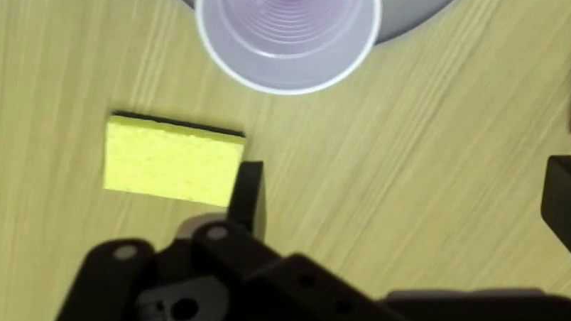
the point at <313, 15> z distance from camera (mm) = 330
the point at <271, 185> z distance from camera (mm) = 476
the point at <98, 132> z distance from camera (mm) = 446
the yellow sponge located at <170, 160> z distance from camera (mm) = 441
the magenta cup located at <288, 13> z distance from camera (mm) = 338
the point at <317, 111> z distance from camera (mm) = 430
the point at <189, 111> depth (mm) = 431
